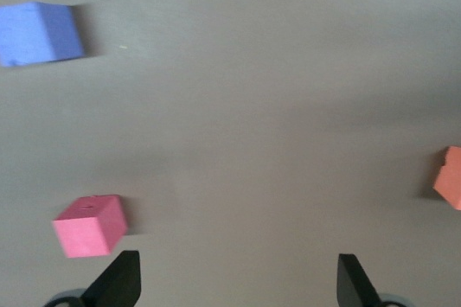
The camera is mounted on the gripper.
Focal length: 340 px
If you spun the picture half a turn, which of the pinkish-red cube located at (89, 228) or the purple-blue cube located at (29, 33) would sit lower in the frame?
the purple-blue cube
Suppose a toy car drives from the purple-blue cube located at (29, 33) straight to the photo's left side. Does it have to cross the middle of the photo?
no
